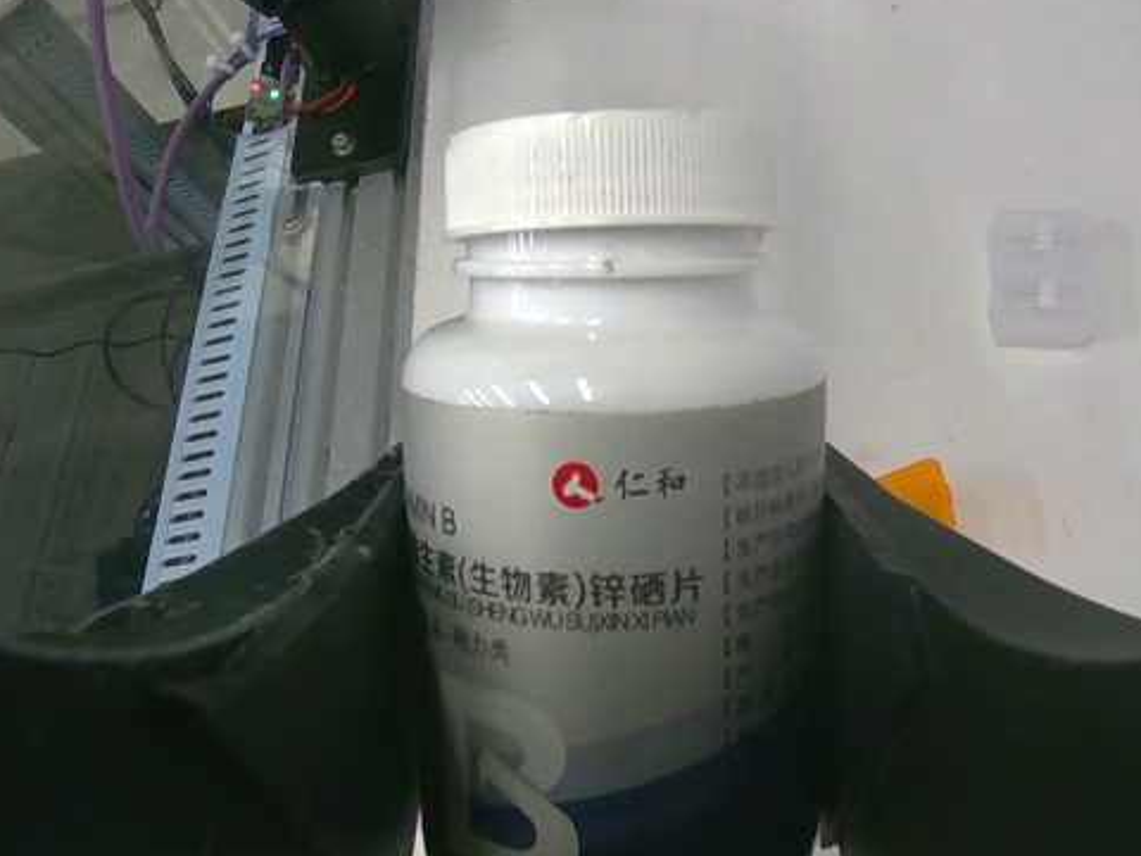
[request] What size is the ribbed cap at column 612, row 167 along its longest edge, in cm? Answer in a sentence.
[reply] Along its longest axis, the ribbed cap at column 612, row 167 measures 3.6 centimetres.
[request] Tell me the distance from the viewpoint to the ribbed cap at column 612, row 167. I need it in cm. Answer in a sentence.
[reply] From the viewpoint of this photo, the ribbed cap at column 612, row 167 is 9.1 centimetres away.
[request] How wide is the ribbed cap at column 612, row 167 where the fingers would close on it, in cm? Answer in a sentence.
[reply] The ribbed cap at column 612, row 167 has a width of 1.1 centimetres.
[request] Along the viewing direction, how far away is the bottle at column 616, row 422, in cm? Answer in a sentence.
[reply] The bottle at column 616, row 422 sits 8.9 centimetres from the camera.
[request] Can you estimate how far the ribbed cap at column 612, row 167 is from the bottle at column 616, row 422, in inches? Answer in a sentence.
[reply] The bottle at column 616, row 422 and the ribbed cap at column 612, row 167 are 1.0 inches apart.
